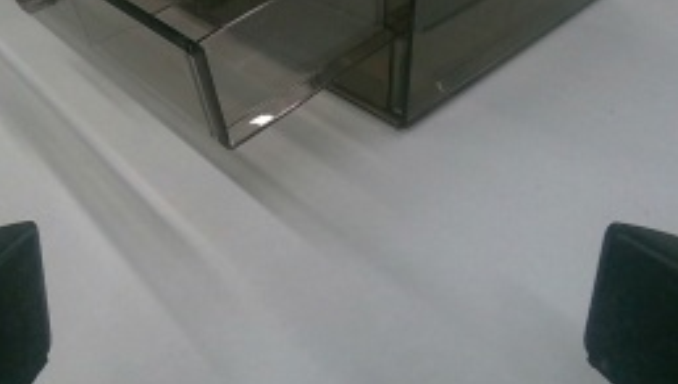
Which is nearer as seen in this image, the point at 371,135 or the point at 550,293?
the point at 550,293

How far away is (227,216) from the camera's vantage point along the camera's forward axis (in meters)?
0.172

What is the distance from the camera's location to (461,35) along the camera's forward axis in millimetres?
195

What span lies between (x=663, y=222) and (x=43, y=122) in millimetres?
209

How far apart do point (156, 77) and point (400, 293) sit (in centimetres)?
8.8

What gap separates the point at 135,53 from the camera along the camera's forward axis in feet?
0.514

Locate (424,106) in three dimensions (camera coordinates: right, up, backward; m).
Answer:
(0.028, 0.029, -0.201)

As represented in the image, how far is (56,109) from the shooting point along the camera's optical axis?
0.702 ft

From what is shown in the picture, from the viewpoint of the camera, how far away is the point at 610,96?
0.703 ft

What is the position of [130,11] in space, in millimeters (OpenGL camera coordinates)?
(-53, 46, -141)

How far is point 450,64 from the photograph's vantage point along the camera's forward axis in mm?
199

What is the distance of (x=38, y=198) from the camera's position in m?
0.178

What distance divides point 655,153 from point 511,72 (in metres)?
0.058

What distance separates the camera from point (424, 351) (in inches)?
5.52

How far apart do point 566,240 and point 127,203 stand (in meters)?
0.130

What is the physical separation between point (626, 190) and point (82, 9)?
17.4cm

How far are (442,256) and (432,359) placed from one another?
32 millimetres

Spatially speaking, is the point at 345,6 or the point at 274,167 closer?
the point at 345,6

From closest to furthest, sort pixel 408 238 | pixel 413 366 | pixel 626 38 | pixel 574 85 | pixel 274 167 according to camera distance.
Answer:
pixel 413 366
pixel 408 238
pixel 274 167
pixel 574 85
pixel 626 38

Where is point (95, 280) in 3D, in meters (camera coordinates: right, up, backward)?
(-0.069, -0.025, -0.154)

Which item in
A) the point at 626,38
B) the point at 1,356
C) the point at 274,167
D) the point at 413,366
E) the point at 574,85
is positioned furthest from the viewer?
the point at 626,38

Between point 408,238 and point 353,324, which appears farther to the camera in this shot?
point 408,238

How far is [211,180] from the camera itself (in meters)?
0.184
